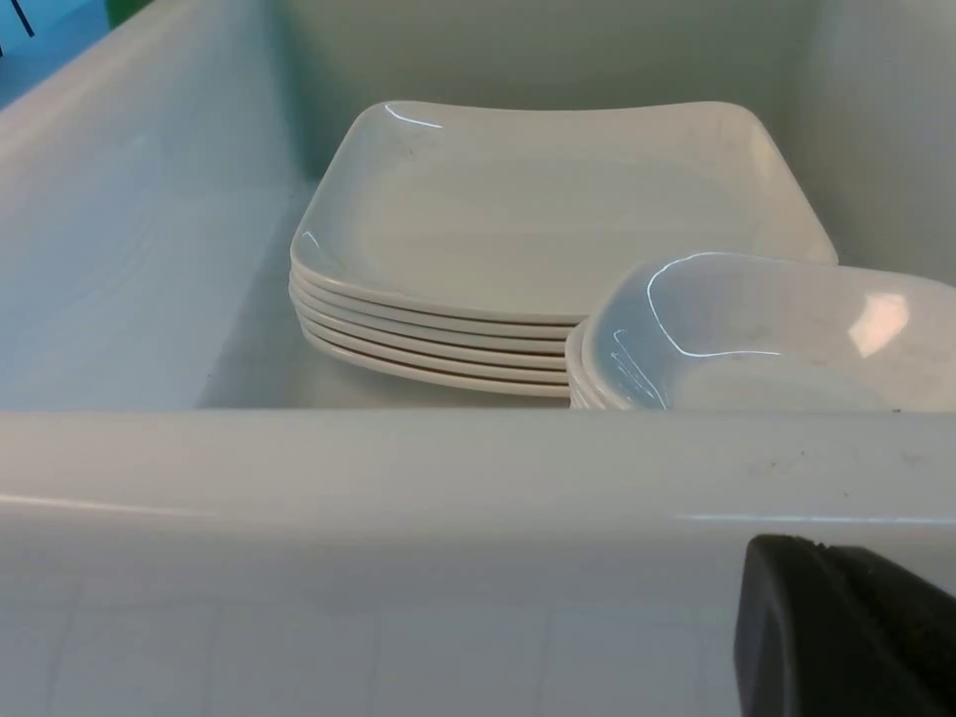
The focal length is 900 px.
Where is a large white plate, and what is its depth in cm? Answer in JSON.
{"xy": [491, 210], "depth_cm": 47.1}
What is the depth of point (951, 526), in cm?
12.1
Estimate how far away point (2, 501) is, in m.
0.131
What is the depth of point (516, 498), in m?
0.128
